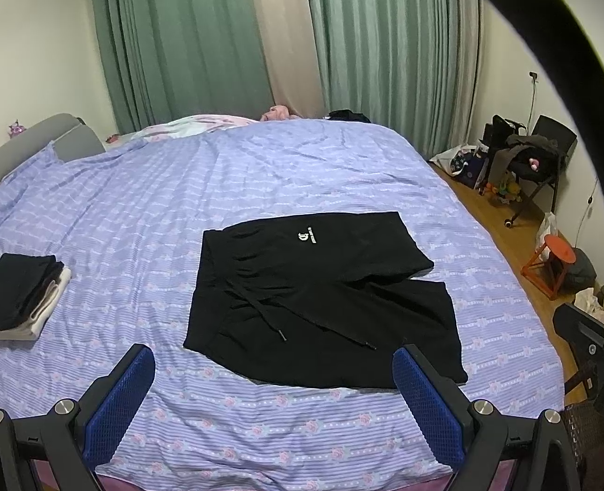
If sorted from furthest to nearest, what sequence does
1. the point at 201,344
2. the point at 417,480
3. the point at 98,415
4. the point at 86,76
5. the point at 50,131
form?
the point at 86,76
the point at 50,131
the point at 201,344
the point at 417,480
the point at 98,415

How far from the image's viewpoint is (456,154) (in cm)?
229.2

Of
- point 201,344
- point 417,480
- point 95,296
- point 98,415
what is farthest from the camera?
point 95,296

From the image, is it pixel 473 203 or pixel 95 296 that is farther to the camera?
pixel 473 203

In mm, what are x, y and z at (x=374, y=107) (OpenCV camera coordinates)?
(674, -1232, 2296)

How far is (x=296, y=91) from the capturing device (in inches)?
85.62

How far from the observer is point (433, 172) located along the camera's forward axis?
1121 mm

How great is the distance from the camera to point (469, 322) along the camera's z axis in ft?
1.742

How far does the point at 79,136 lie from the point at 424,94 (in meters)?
2.811

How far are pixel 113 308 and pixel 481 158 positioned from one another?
2644 mm

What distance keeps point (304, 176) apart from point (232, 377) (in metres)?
0.744

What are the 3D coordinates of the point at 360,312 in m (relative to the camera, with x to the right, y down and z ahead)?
(0.116, 0.131, 0.544)

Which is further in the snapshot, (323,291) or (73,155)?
(73,155)

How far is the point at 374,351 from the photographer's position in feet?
1.583

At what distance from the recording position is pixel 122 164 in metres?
1.250

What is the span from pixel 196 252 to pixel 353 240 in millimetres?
400

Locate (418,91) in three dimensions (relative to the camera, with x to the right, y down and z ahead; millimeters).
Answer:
(1082, -1395, 2169)

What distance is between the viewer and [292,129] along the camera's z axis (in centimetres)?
147.0

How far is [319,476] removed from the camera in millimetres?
332

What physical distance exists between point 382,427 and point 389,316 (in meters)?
0.219

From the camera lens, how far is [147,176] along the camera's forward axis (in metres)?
1.092

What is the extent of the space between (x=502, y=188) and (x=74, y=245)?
9.674 ft
